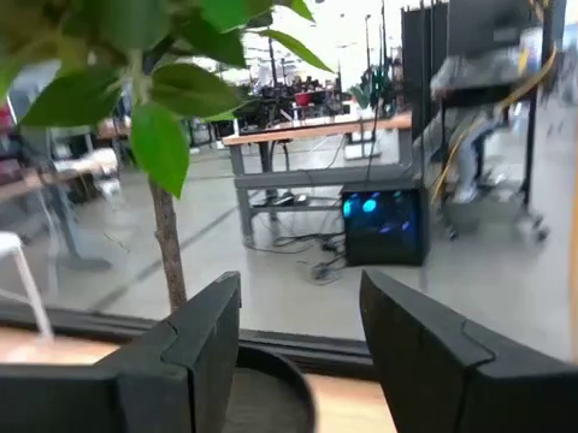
The distance between the lens and the spot at column 444, row 201 is 9.8 ft.
The camera depth at the spot at column 460, row 177 is 9.4 ft.
The spot at column 344, row 96 and the spot at column 418, row 379 are 9.2 ft apart.
The segment joining the spot at column 460, row 177 and the spot at column 417, row 175 has a length of 2.7 ft.
Measured in 3D, the distance from the spot at column 236, row 149 to the spot at column 444, row 230 is 5.1 ft.
